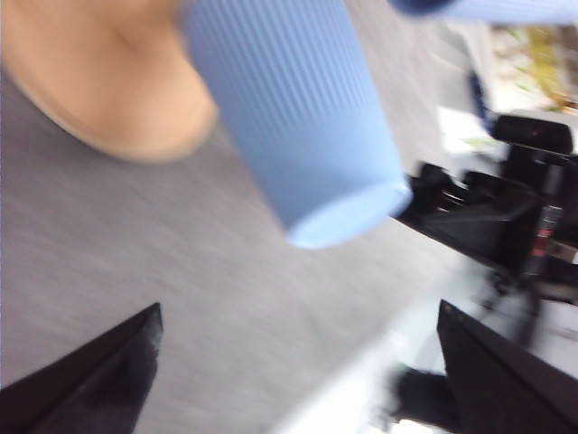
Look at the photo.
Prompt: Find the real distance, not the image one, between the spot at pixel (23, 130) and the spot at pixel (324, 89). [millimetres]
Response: roughly 168 millimetres

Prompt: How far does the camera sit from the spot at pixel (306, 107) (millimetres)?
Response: roughly 146 millimetres

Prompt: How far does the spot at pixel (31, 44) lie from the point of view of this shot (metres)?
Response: roughly 0.207 metres

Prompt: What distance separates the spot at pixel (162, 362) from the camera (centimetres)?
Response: roughly 26.8 centimetres

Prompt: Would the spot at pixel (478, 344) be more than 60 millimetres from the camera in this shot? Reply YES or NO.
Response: YES

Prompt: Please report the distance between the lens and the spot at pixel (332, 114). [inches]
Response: roughly 5.8 inches

